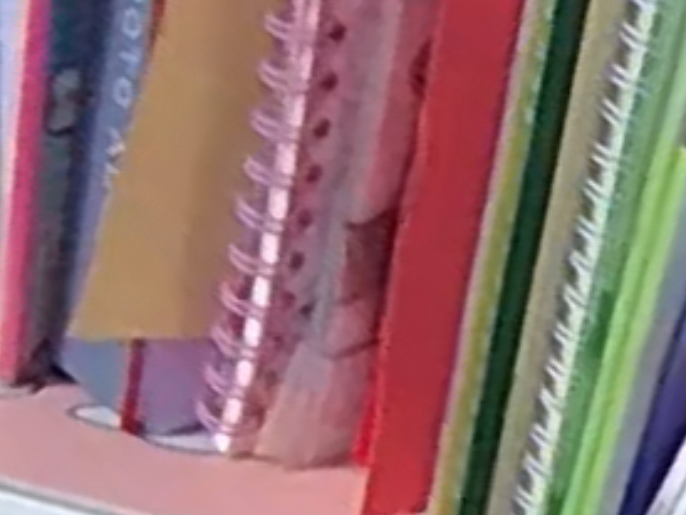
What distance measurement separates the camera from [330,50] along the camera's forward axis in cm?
45.0

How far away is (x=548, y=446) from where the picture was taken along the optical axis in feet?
1.346

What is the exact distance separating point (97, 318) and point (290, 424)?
0.199 ft

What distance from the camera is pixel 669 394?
0.378 meters

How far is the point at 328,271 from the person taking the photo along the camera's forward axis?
482 millimetres

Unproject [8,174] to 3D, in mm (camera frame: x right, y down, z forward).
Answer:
(-101, -25, 554)

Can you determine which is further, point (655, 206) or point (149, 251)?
point (149, 251)

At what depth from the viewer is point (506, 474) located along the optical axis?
41.4cm

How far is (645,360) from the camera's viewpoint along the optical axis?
37.8cm

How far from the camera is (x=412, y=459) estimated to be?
0.454 metres

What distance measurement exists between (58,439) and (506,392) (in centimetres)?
18.4

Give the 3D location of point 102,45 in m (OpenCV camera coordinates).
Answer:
(-0.069, -0.060, 0.526)

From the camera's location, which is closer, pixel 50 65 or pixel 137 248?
pixel 137 248

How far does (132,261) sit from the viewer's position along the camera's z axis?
1.577ft

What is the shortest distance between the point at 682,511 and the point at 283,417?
14.6cm

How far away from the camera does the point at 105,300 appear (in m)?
0.489

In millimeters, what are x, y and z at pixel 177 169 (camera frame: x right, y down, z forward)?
(-43, -23, 471)

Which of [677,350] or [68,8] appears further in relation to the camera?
[68,8]

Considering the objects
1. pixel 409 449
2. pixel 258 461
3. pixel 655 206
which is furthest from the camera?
pixel 258 461

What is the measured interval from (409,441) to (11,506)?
4.57 inches

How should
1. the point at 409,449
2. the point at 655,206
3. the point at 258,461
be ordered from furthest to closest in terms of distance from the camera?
the point at 258,461
the point at 409,449
the point at 655,206

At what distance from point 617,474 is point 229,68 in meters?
0.150

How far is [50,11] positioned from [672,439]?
9.09 inches
